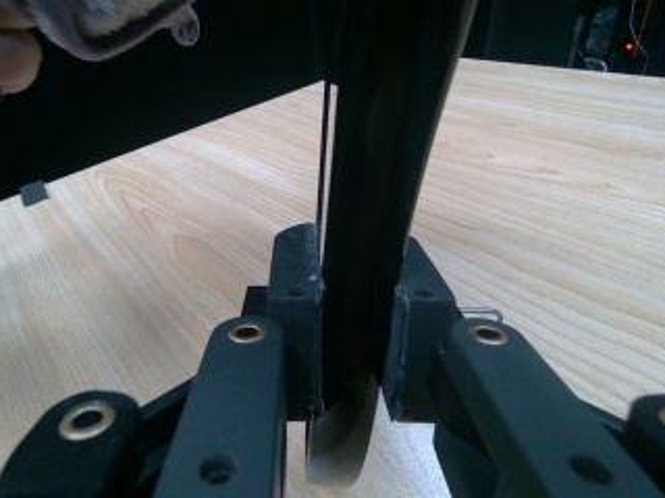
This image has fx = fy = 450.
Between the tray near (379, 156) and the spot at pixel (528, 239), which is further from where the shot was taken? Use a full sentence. For the spot at pixel (528, 239) versus the tray near (379, 156), the deeper object is the spot at pixel (528, 239).
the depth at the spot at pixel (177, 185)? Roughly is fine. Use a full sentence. Relative to the camera, the spot at pixel (177, 185) sits at a depth of 369 mm.
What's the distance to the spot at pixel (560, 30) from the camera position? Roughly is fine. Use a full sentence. From where the picture was taken, the spot at pixel (560, 30) is about 1346 mm away.
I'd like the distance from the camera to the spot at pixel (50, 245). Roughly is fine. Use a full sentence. The range from the camera to the spot at pixel (50, 245) is 310 mm.
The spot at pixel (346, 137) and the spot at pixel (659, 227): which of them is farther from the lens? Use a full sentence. Of the spot at pixel (346, 137) and the spot at pixel (659, 227), the more remote from the camera is the spot at pixel (659, 227).
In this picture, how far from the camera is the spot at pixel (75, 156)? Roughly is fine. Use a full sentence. The distance between the camera and the spot at pixel (75, 156) comes out to 984 mm.
